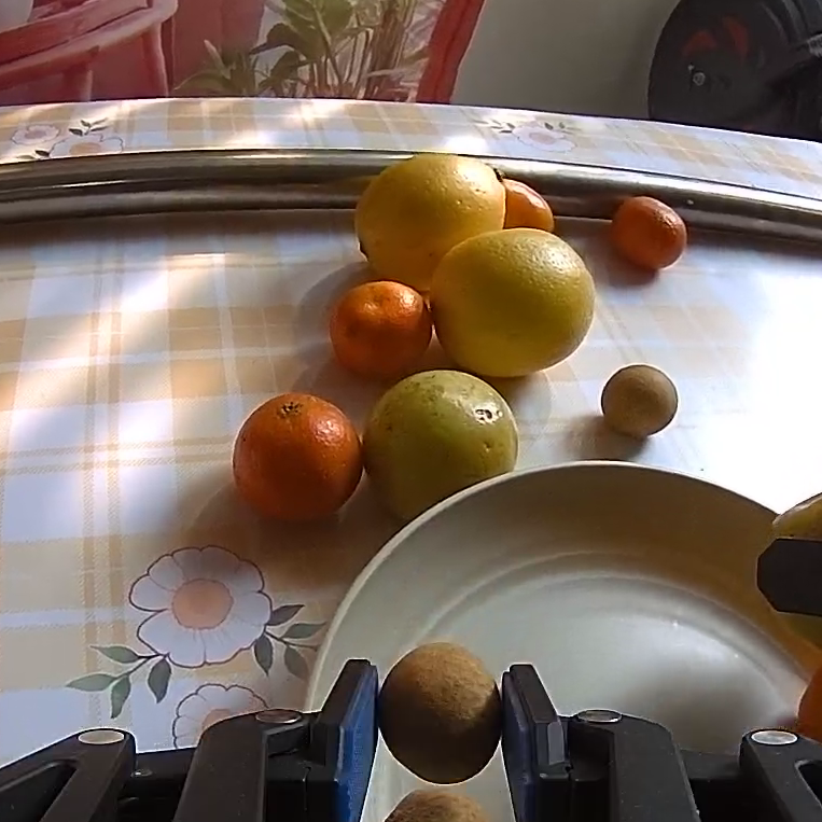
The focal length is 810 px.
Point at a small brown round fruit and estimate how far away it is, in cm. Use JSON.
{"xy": [440, 715], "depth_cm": 13.5}
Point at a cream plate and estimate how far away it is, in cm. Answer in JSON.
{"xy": [608, 575], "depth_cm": 24.3}
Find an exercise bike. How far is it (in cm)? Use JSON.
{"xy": [769, 45], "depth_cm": 105.5}
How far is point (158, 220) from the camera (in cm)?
32.6
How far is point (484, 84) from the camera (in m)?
1.380
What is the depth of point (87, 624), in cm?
20.5
